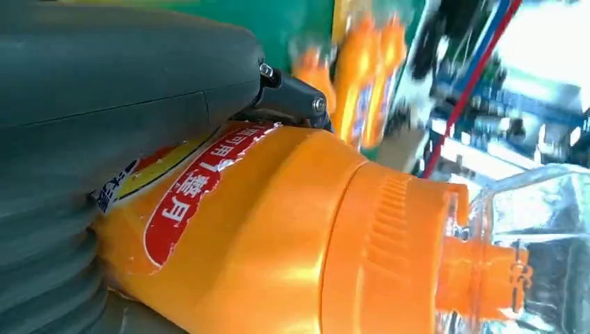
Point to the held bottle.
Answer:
(277, 229)

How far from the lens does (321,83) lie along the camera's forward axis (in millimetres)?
399

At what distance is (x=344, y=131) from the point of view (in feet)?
1.756
